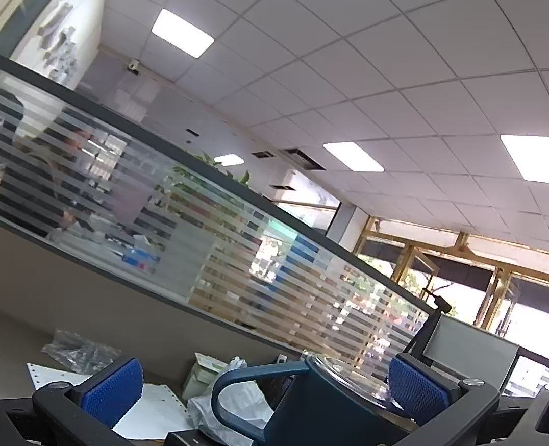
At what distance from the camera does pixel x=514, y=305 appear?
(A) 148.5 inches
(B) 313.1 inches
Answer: (A) 148.5 inches
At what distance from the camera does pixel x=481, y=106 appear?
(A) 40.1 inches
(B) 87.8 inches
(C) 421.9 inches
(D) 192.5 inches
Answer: (B) 87.8 inches
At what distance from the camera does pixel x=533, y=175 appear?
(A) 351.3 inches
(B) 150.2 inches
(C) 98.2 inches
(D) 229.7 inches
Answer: (C) 98.2 inches
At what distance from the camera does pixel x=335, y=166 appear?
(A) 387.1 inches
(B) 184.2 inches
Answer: (B) 184.2 inches
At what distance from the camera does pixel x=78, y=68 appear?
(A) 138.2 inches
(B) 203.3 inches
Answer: (A) 138.2 inches
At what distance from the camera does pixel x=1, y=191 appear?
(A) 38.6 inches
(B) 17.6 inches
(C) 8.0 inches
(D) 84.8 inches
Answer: (B) 17.6 inches
